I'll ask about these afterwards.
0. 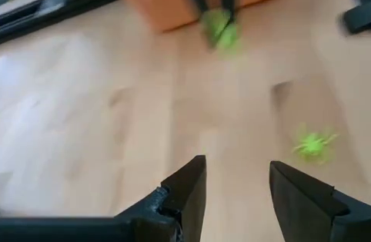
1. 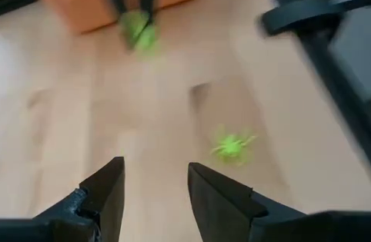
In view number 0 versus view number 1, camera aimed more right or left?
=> left
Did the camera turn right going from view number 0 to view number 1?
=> yes
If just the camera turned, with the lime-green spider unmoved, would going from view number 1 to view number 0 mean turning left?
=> yes
